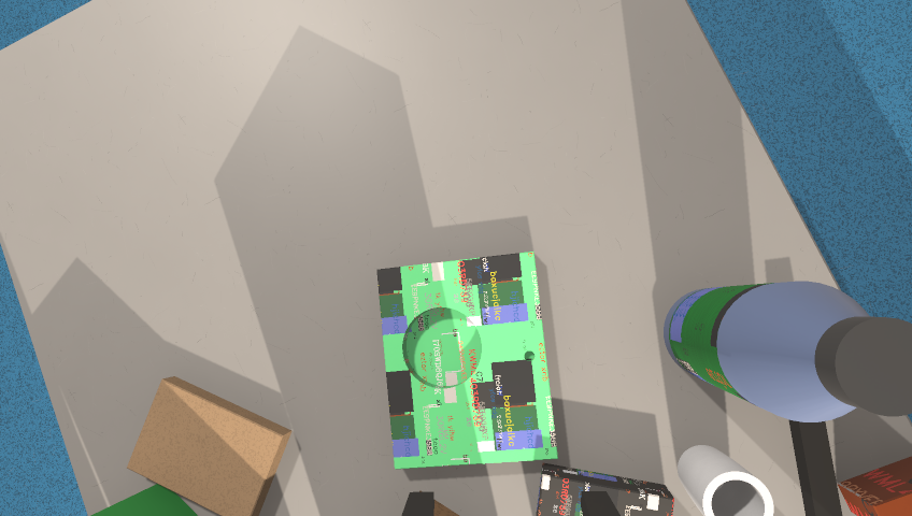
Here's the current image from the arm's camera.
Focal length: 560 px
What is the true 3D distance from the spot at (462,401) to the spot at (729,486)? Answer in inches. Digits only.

6.5

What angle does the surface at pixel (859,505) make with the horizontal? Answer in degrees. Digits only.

90

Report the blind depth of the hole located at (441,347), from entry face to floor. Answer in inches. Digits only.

0.4

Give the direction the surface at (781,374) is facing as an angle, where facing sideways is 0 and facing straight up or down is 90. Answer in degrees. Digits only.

23

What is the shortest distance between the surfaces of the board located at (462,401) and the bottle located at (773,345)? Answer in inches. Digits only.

2.9

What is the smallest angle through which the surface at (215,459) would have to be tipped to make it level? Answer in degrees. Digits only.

0

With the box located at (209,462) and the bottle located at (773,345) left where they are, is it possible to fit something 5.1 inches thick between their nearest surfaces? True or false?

True

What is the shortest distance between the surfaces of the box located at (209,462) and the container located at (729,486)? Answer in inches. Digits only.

9.9

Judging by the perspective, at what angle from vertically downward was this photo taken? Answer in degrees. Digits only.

10

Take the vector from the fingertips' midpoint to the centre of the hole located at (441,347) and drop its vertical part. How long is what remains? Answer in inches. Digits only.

2.2

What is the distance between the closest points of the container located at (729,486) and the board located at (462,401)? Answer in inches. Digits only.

2.8

